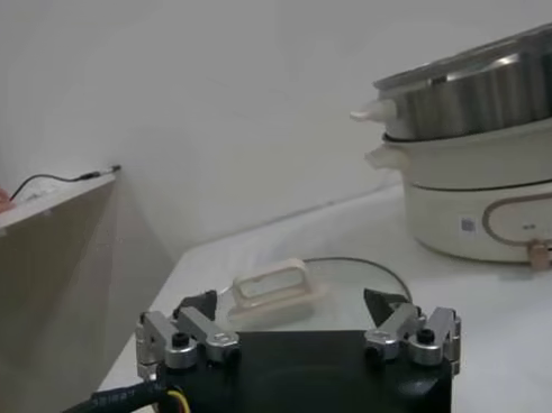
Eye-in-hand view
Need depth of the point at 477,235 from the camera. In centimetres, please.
Approx. 39 centimetres.
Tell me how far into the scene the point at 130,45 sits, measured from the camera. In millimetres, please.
Approx. 725 millimetres.
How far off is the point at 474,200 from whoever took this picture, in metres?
Approx. 0.38 metres.
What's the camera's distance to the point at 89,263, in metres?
Approx. 0.85 metres.
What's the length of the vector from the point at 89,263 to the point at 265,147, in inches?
Approx. 19 inches.
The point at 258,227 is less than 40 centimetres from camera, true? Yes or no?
No.
